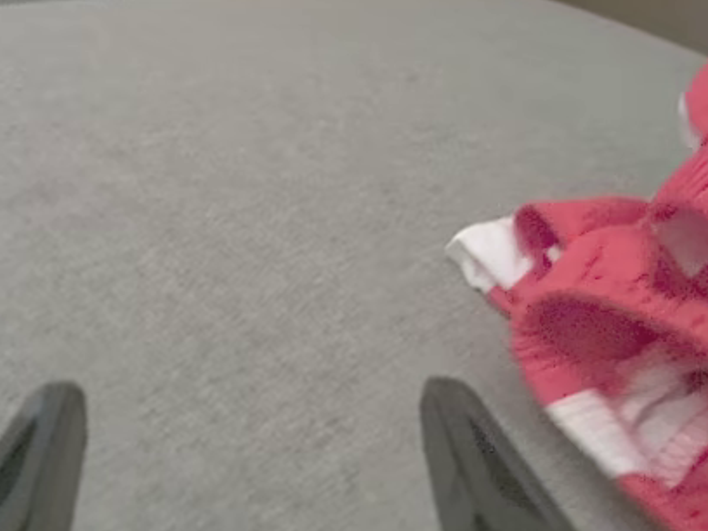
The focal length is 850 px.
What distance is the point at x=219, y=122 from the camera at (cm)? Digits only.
26.5
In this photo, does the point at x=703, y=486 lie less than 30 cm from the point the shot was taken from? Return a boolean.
True
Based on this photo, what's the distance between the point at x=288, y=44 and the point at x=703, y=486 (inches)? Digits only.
9.8
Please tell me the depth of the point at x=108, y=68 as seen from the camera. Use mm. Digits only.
289
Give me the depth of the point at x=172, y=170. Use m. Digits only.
0.229
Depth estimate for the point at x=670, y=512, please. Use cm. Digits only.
15.2
